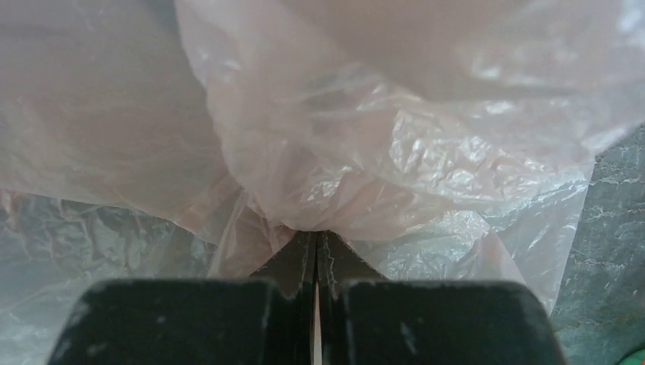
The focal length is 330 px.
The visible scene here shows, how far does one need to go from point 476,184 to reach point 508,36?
0.229ft

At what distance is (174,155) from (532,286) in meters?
0.23

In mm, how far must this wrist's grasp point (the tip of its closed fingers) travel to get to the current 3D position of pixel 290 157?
32

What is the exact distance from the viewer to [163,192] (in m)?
0.14

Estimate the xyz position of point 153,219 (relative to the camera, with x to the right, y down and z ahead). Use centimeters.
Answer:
(-7.4, 1.6, 14.5)

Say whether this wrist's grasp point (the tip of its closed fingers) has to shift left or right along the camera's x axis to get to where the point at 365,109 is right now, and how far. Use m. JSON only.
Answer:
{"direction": "right", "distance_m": 0.021}

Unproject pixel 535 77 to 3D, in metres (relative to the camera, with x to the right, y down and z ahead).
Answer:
(0.104, -0.051, 0.158)

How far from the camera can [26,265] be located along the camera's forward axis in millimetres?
136

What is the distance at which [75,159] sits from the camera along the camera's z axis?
0.13 metres

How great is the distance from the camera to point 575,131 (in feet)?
0.57

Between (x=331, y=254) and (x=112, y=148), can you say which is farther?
(x=112, y=148)

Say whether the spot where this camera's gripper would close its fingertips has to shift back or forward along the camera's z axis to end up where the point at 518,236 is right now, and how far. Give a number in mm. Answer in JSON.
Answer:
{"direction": "forward", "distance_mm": 47}

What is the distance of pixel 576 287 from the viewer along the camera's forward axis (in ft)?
0.74

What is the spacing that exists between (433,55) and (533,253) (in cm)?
14.2

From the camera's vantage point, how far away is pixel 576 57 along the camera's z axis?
161 millimetres

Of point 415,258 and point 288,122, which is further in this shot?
point 415,258

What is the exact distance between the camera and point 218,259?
0.15m

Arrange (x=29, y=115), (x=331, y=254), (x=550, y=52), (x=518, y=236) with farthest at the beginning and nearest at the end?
(x=518, y=236) → (x=550, y=52) → (x=29, y=115) → (x=331, y=254)

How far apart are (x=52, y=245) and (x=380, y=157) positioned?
145 mm

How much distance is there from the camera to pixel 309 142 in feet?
0.46

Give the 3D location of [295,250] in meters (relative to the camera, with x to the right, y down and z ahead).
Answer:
(-0.008, 0.020, 0.098)

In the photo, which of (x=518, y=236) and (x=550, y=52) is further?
(x=518, y=236)

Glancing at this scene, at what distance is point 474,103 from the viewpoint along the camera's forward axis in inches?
6.04

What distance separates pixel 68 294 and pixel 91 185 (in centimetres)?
5.0

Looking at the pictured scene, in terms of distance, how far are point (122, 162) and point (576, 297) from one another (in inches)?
11.46

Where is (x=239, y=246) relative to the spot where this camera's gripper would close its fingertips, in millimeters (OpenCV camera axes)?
(-35, 12, 1)

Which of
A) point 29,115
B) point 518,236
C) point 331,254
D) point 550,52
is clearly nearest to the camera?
point 331,254
